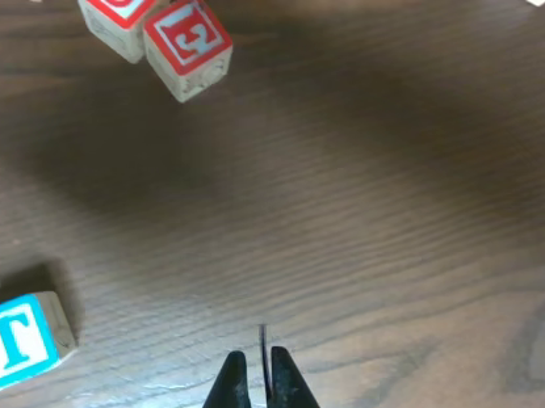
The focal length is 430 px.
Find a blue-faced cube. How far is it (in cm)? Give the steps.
Pixel: (19, 340)
Edge pixels: (3, 303), (32, 376)
Span in pixels = sqrt((32 - 3)**2 + (376 - 303)**2) = 79 px
Physical span ~ 3.0 cm
Distance = focal length * physical span / span in pixels = 430 * 3.0 / 79 = 16.3 cm
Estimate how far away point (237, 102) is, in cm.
21.8
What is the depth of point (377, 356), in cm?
21.7
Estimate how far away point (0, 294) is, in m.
0.191
